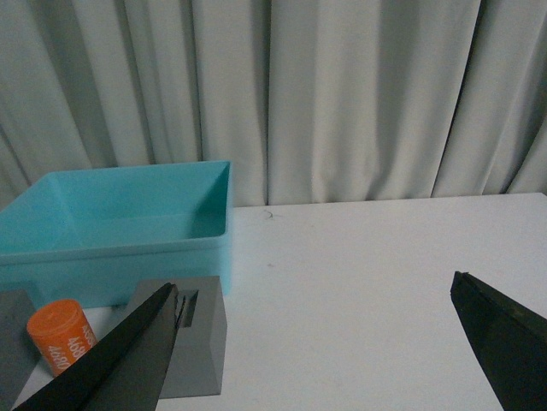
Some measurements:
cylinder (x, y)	(60, 336)
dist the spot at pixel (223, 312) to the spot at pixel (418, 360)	22.2 cm
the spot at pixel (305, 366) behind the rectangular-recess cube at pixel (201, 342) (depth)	7.0 cm
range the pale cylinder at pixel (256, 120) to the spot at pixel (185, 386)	not in the image
